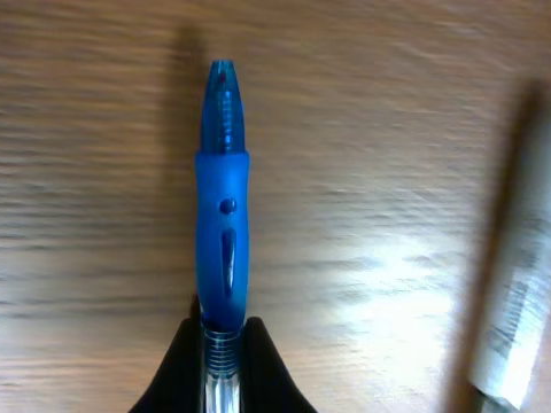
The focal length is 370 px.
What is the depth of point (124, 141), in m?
0.079
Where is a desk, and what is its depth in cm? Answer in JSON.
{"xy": [10, 207], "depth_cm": 8.1}
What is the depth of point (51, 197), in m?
0.081
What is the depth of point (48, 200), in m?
0.081
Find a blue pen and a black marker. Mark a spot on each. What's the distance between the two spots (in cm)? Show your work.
Blue pen: pixel (224, 218), depth ≈ 7.7 cm
Black marker: pixel (525, 275), depth ≈ 10.6 cm
Offset across the image ≈ 8.8 cm
Depth offset = 10.6 - 7.7 = 2.9 cm
Distance = √(offset across the image² + depth offset²) = √(8.8² + 2.9²) = 9.3 cm
